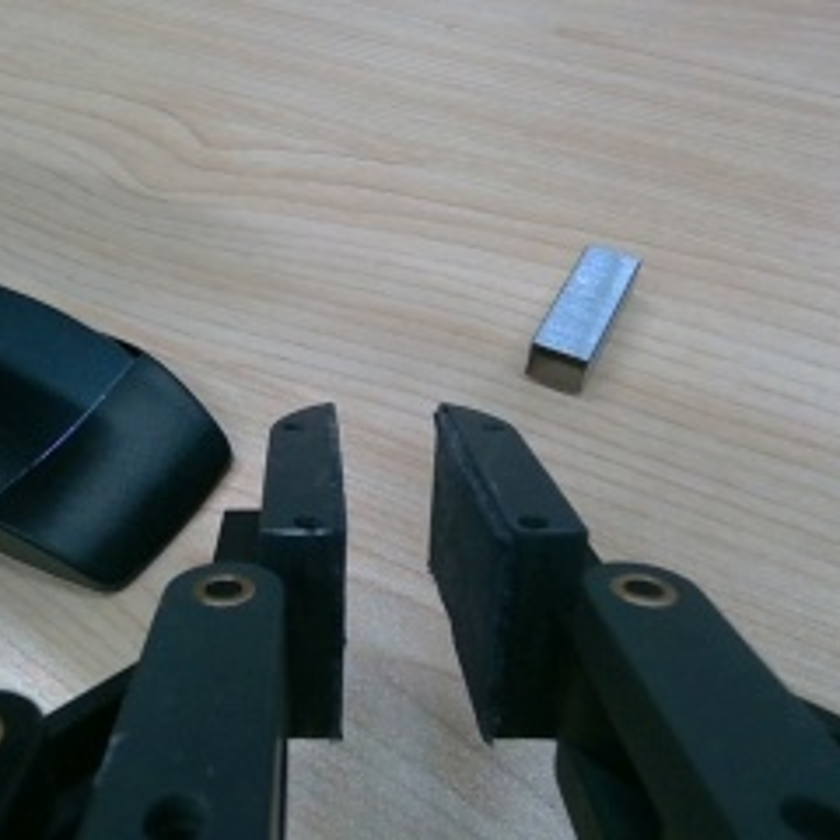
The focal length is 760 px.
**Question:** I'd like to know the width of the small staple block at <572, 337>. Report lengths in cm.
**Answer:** about 1.2 cm

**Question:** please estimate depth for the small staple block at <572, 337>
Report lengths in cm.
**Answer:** about 15.8 cm

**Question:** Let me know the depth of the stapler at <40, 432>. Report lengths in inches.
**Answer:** about 5.8 in

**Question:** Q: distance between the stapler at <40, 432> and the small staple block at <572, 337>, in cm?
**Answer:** about 10.9 cm

